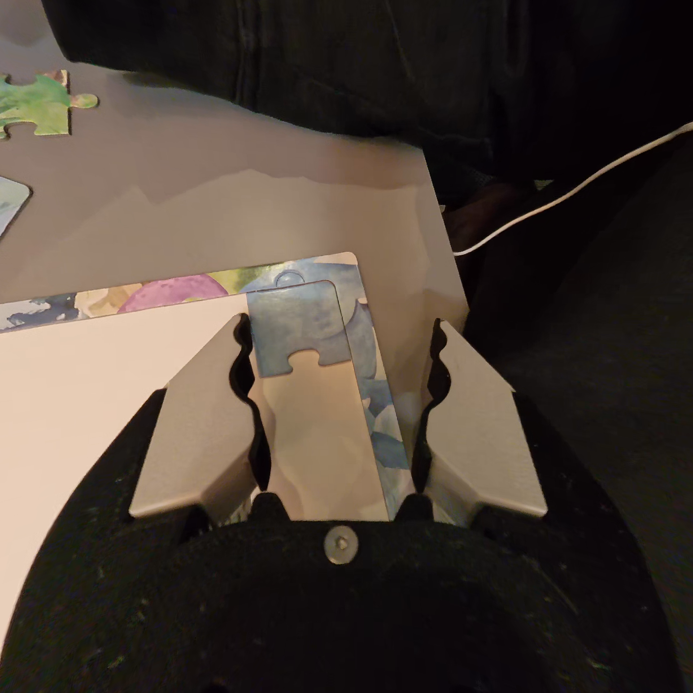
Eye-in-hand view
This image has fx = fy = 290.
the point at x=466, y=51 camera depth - 15.2 centimetres
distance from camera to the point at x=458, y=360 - 10.2 centimetres
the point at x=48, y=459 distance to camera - 12.7 centimetres
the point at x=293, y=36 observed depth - 14.0 centimetres
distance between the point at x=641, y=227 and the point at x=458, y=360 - 7.6 centimetres
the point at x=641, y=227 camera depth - 9.8 centimetres
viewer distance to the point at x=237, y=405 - 8.3 centimetres
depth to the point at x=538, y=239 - 14.9 centimetres
